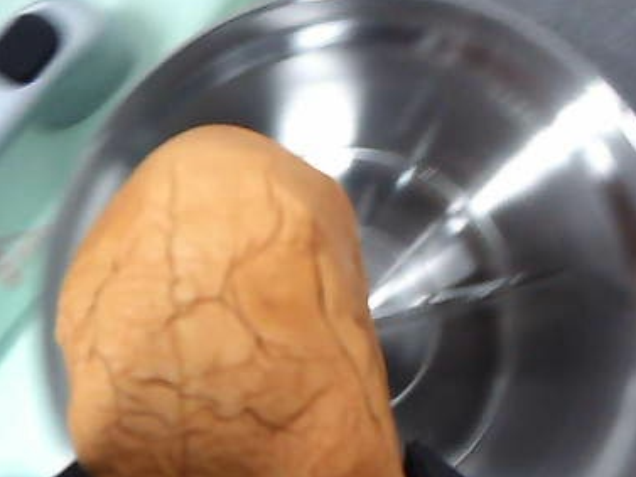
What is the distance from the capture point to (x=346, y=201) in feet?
0.407

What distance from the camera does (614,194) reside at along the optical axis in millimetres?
193

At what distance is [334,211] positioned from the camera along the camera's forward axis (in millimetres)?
119

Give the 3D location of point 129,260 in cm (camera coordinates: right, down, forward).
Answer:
(-2.8, 0.3, 11.1)

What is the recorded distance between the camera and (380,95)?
20.9cm

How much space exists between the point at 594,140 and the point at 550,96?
15mm

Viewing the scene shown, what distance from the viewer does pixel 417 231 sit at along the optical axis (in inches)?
9.23

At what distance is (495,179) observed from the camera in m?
0.214

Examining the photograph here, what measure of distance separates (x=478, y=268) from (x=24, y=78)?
0.458 ft

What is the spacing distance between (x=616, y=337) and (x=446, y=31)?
0.291 feet

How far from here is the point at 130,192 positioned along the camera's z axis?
0.388ft

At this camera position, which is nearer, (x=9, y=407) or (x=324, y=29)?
(x=324, y=29)

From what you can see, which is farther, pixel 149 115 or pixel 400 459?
pixel 149 115

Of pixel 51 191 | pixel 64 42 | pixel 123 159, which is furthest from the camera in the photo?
pixel 51 191

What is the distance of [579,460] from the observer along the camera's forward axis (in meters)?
0.191

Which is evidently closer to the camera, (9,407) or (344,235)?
(344,235)

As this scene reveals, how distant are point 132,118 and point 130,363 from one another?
0.310 feet

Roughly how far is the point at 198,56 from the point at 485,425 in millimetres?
130

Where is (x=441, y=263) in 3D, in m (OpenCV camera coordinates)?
(0.037, 0.008, 0.236)

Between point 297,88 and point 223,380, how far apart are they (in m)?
0.117

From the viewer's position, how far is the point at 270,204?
11.3 centimetres

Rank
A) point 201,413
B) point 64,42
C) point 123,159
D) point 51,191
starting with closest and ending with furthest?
point 201,413 < point 123,159 < point 64,42 < point 51,191

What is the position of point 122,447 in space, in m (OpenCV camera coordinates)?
(-0.027, 0.029, 0.102)
